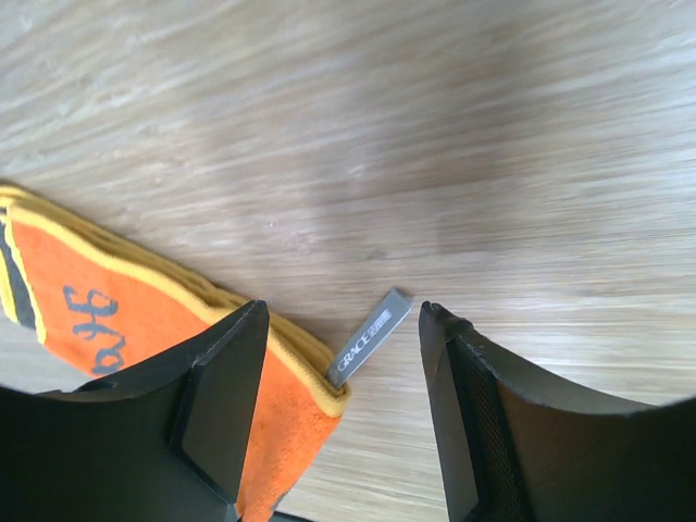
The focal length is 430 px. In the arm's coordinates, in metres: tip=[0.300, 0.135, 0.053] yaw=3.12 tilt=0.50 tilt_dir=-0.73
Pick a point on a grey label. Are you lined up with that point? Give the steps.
Grey label: pixel (393, 310)
Spot straight below the gripper: (378, 258)
Offset right in the image ≈ 0.009 m
Offset up in the image ≈ -0.024 m
Image right, in the arm's axes = (cos(yaw), sin(yaw)) = (cos(3.12), sin(3.12)) = (-1.000, 0.022)
Image up, in the arm's axes = (-sin(yaw), cos(yaw)) = (-0.022, -1.000)
Move = offset right · image right + offset up · image up = 0.009 · (-1.000, 0.022) + (-0.024) · (-0.022, -1.000) = (-0.008, 0.024) m
Target = tip + move = (0.300, 0.135) + (-0.008, 0.024) = (0.292, 0.159) m
Length of the move = √((-0.008)² + 0.024²) = 0.025 m
Lined up (within 0.02 m)? 0.025 ≥ 0.02, so no
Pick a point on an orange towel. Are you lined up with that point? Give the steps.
Orange towel: pixel (112, 303)
Spot straight below the gripper: (378, 258)
Offset right in the image ≈ -0.164 m
Offset up in the image ≈ -0.066 m
Image right, in the arm's axes = (cos(yaw), sin(yaw)) = (cos(3.12), sin(3.12)) = (-1.000, 0.022)
Image up, in the arm's axes = (-sin(yaw), cos(yaw)) = (-0.022, -1.000)
Move = offset right · image right + offset up · image up = -0.164 · (-1.000, 0.022) + (-0.066) · (-0.022, -1.000) = (0.165, 0.062) m
Target = tip + move = (0.300, 0.135) + (0.165, 0.062) = (0.465, 0.197) m
Length of the move = √(0.165² + 0.062²) = 0.176 m
Lined up (within 0.02 m)? 0.176 ≥ 0.02, so no
